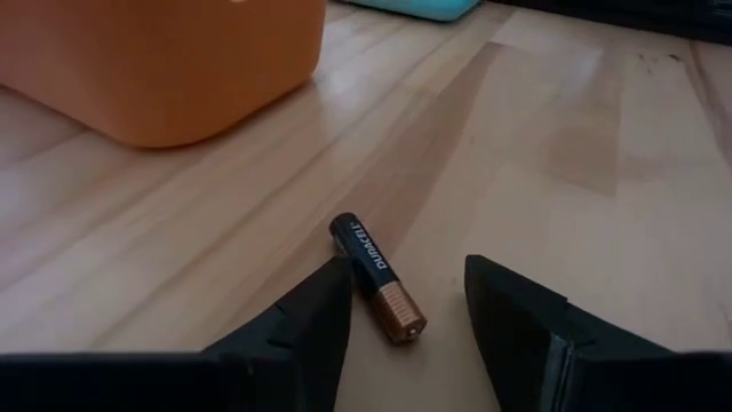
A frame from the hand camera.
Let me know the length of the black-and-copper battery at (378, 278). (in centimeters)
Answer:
It's 4.4 cm long.
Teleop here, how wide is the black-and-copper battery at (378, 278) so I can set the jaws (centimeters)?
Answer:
Around 1.1 cm, I'd say.
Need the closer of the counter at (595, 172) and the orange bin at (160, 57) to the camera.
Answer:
That would be the orange bin.
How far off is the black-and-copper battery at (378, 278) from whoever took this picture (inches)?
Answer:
It's 3.9 in away.
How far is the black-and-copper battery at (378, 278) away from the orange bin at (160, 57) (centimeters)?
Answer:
It comes to 10.0 cm.
